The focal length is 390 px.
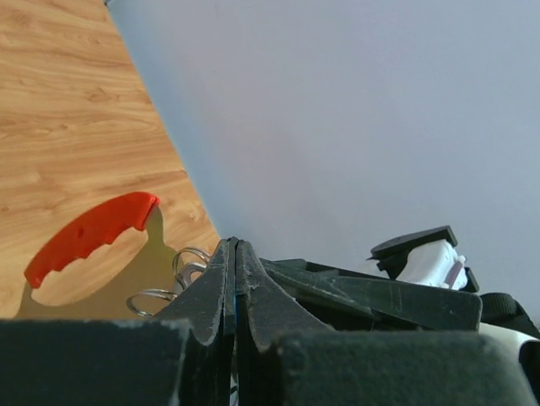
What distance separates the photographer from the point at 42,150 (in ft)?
1.714

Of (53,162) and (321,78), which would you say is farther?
(321,78)

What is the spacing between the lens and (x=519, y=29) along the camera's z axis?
655 mm

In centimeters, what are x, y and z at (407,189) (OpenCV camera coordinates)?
(25.4, -2.5, 75.2)

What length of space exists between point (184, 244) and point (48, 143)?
291mm

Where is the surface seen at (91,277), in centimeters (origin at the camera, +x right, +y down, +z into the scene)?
(-24.2, 10.1, 51.1)

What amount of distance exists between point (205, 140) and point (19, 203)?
46.1 cm

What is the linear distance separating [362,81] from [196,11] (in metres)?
0.382

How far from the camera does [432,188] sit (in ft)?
2.420

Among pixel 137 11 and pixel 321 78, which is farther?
pixel 137 11

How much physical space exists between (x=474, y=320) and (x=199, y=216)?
0.653 metres

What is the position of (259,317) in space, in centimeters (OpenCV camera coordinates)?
(-0.2, 2.3, 7.9)

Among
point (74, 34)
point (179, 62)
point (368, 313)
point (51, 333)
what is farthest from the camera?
point (179, 62)

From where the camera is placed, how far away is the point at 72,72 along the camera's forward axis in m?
0.641

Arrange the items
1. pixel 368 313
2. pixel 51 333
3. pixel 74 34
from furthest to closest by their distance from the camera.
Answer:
pixel 74 34
pixel 368 313
pixel 51 333

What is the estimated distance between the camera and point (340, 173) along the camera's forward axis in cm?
78.6

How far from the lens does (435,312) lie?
19.3 centimetres

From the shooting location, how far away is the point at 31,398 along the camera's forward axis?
28 mm

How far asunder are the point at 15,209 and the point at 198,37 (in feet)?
1.792

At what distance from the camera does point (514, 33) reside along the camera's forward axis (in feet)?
2.158

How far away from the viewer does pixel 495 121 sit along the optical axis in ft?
2.258

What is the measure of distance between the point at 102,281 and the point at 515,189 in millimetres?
683

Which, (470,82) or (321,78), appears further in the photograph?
(321,78)
